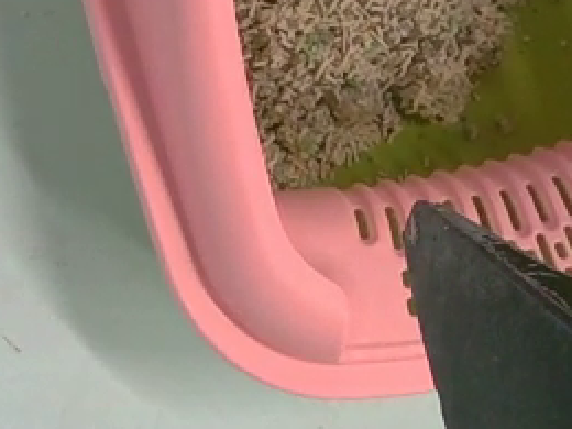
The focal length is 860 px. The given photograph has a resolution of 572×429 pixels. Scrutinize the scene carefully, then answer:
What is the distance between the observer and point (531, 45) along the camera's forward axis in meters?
0.446

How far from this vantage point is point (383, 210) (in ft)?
1.064

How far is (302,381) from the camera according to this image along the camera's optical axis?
30.8 centimetres

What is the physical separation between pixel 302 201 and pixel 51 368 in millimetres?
133

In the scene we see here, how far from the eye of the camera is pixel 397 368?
315 mm

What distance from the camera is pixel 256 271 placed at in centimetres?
28.8

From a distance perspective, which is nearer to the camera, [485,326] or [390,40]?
[485,326]

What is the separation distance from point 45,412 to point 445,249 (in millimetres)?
268

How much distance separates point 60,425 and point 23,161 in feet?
0.368

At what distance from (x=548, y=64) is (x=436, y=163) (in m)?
0.084

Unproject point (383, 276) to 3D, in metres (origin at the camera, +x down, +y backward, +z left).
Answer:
(0.021, -0.313, -0.033)

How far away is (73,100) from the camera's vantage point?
37.2 centimetres

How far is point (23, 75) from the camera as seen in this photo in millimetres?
366

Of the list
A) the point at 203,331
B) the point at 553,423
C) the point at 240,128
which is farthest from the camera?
the point at 203,331

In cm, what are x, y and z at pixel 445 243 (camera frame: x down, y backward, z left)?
(0.4, -13.4, -2.4)

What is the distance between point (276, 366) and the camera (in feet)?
1.004

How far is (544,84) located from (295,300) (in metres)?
0.220

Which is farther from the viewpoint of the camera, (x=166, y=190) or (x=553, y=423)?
(x=166, y=190)

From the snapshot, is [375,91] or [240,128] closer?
[240,128]

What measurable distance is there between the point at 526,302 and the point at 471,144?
33.3cm

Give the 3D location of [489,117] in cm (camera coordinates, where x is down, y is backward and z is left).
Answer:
(-4.8, -43.4, -9.9)

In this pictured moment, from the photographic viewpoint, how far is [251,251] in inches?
11.26

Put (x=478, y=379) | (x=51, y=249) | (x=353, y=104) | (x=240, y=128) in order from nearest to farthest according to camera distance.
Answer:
(x=478, y=379) < (x=240, y=128) < (x=51, y=249) < (x=353, y=104)
